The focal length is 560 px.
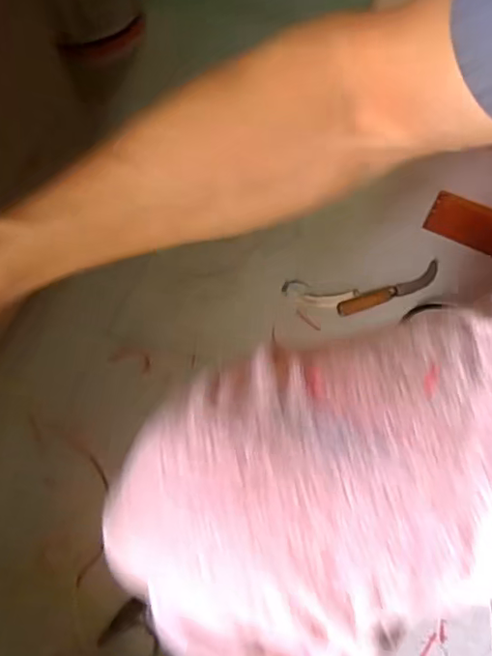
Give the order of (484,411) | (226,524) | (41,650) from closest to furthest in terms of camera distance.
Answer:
(226,524) → (484,411) → (41,650)

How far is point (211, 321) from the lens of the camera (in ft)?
2.771

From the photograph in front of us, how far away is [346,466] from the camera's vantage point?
0.277 m

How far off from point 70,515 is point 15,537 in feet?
0.218

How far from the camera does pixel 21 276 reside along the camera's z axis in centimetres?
29.3

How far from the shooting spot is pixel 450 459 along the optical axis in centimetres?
28.6

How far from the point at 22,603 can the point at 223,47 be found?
107.2 cm

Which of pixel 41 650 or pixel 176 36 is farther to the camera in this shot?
pixel 176 36

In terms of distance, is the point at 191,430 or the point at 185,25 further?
the point at 185,25

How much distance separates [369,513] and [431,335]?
113 millimetres

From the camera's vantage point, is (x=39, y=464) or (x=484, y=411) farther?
(x=39, y=464)

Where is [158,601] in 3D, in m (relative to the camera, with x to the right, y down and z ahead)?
(-0.043, 0.134, 0.292)

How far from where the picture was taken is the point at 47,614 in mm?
684

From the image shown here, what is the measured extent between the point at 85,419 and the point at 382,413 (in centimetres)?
59.2

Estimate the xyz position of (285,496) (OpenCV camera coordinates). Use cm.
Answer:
(1.9, 7.9, 27.1)

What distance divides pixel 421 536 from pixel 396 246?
2.174 ft

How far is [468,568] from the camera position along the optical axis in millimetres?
304

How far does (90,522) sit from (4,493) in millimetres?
123

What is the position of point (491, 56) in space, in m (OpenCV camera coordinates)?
(0.093, -0.103, 0.199)

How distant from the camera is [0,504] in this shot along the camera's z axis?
75.6 centimetres

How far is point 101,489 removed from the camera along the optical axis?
2.483ft

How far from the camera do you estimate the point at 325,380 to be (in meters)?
0.306

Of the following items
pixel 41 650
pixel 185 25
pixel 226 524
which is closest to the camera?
pixel 226 524
